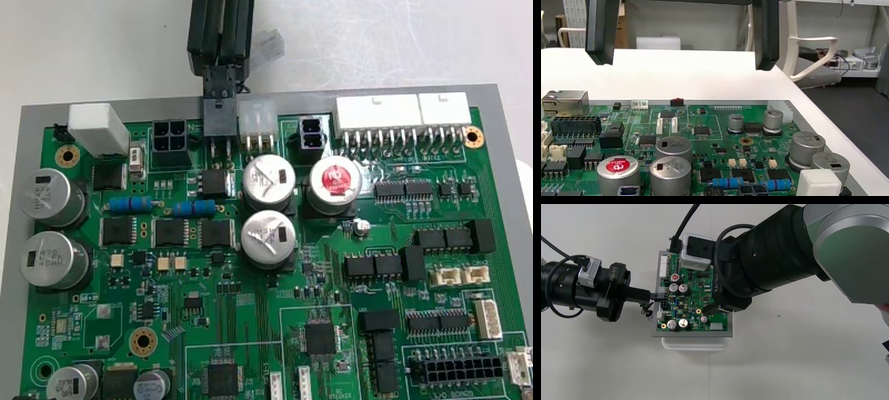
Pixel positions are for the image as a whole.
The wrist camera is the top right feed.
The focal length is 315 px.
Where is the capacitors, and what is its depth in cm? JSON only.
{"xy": [668, 176], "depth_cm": 13.3}
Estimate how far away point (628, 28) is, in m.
2.83
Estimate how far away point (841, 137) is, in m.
0.55
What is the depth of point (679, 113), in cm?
22.8
